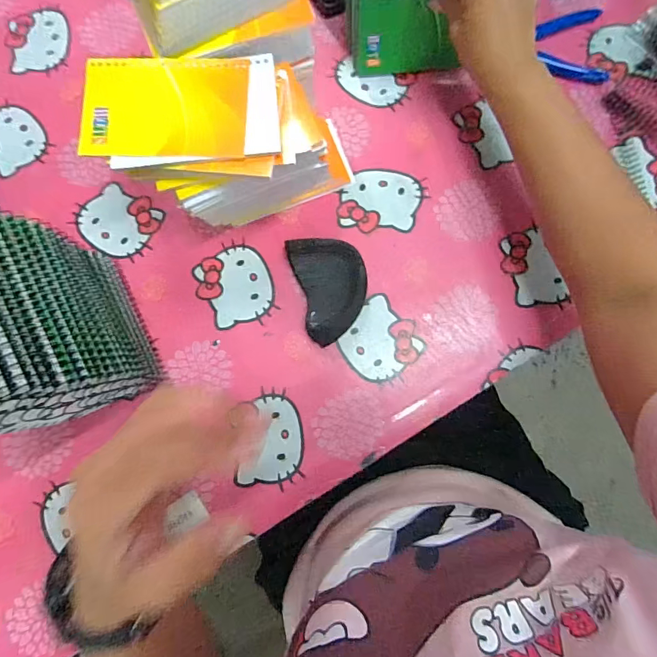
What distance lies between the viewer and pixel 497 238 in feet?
1.379

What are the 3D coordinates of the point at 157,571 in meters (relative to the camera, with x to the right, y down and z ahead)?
(-0.069, 0.098, 0.167)

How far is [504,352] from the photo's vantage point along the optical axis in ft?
1.319

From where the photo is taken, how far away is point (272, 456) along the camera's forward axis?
390 mm

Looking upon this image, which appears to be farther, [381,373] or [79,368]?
[381,373]

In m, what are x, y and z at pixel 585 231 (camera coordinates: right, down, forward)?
(0.198, -0.074, 0.318)

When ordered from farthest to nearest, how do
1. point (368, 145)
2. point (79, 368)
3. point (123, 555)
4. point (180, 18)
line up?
point (368, 145) → point (180, 18) → point (79, 368) → point (123, 555)

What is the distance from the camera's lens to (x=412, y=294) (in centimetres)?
41.3

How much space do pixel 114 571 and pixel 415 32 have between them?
1.631 ft

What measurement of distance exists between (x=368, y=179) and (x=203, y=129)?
179 millimetres

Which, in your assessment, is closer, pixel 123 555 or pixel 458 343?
pixel 123 555

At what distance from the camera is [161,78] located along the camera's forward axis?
0.323m

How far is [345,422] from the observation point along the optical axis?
39.5 cm

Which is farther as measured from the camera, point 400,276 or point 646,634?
point 400,276

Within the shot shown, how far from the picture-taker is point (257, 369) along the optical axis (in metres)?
0.405

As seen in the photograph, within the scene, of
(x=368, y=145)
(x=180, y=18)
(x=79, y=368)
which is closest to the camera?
(x=79, y=368)

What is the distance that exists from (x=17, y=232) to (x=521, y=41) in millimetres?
416

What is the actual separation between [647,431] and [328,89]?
0.425 m

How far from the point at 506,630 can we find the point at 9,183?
58.0cm

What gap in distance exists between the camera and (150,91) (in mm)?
322

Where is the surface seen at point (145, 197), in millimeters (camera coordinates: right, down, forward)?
(-192, -138, 434)

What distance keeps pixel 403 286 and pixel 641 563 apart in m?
0.273

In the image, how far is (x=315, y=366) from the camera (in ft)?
1.324
